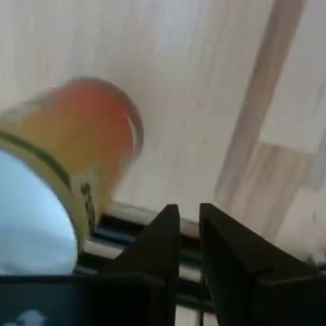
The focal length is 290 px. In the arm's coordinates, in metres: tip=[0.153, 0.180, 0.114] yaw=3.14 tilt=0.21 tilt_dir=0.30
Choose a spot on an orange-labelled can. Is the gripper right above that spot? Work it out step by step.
Orange-labelled can: pixel (32, 189)
Spot straight below the gripper: (203, 145)
Error right in the picture ≈ -0.051 m
Error up in the picture ≈ 0.015 m (measured in the arm's xy plane; from this camera angle, the point appears below the landing spot)
Picture right, in the arm's axes = (cos(yaw), sin(yaw)) = (cos(3.14), sin(3.14)) = (-1.000, 0.002)
Picture up, in the arm's axes = (-sin(yaw), cos(yaw)) = (-0.002, -1.000)
Move = error right · picture right + error up · picture up = -0.051 · (-1.000, 0.002) + 0.015 · (-0.002, -1.000) = (0.051, -0.015) m
Target = tip + move = (0.153, 0.180) + (0.051, -0.015) = (0.204, 0.165) m
Length of the move = √(0.051² + (-0.015)²) = 0.053 m
Lined up (within 0.02 m)? 0.053 ≥ 0.02, so no
